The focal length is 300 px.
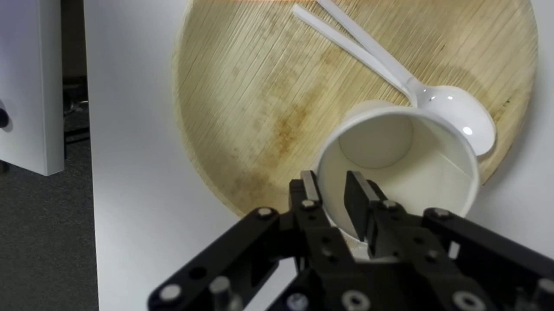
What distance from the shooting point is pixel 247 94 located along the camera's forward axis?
9.86 inches

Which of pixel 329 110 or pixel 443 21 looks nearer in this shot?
pixel 443 21

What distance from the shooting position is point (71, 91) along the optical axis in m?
0.37

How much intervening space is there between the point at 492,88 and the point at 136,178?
346 millimetres

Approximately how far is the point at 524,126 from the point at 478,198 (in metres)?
0.07

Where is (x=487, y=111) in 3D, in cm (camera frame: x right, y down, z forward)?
(14.2, -2.9, 19.6)

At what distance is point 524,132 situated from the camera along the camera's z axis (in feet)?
0.75

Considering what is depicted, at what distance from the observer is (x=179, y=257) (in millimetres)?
363

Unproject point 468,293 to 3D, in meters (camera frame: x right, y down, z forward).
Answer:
(0.048, 0.034, 0.073)

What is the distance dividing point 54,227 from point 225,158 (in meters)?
1.79

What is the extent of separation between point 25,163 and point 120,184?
0.395ft

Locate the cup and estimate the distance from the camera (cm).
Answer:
[415, 172], 21.9 cm

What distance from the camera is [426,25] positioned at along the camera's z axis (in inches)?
7.83

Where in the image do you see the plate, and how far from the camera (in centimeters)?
(259, 108), 25.3 centimeters

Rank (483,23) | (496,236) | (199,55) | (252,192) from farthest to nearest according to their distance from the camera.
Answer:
(252,192) → (199,55) → (483,23) → (496,236)

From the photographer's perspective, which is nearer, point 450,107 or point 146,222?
point 450,107

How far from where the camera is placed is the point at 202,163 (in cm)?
25.6

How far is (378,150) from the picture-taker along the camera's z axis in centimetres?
24.0

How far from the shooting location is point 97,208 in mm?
377
